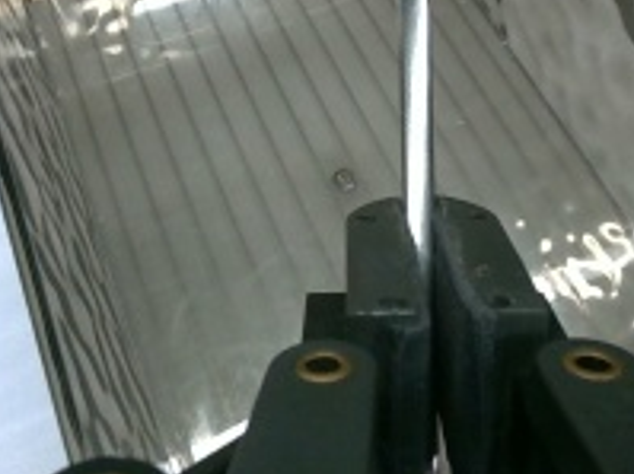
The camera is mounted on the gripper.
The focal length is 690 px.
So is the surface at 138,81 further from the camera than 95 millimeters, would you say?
yes
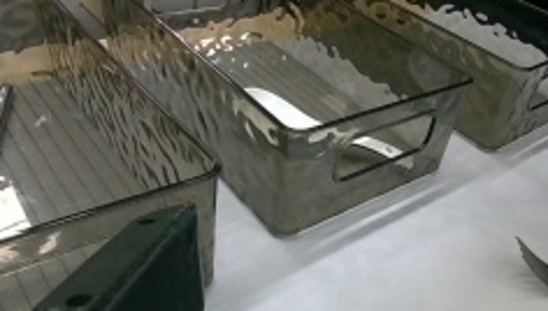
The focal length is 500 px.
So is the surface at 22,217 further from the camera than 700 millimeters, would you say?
no
